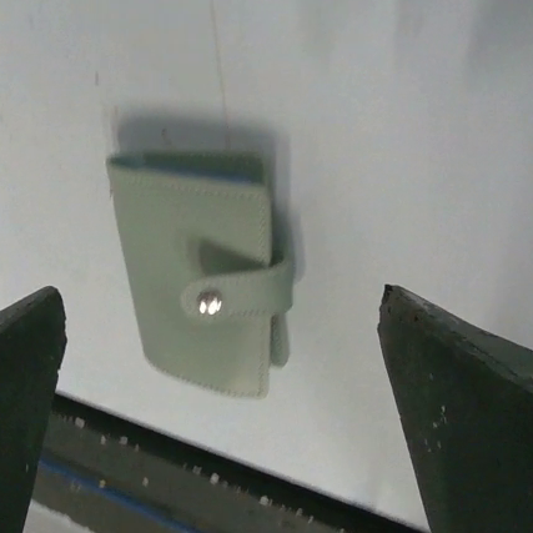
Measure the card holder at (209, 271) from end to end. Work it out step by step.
Real size: about 11.3 cm
Edge pixels: (185, 152), (234, 394)
Size in the image = sqrt((234 - 185)^2 + (394 - 152)^2) = 247 px
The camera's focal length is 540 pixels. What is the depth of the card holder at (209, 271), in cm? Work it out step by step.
Depth = focal length * real size / size in the image = 540 * 11.3 / 247 = 24.7 cm
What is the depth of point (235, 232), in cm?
21.7
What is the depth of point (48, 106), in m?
0.253
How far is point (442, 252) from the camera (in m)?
0.194
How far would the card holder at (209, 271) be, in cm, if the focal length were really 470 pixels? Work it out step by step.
Depth = focal length * real size / size in the image = 470 * 11.3 / 247 = 21.5 cm
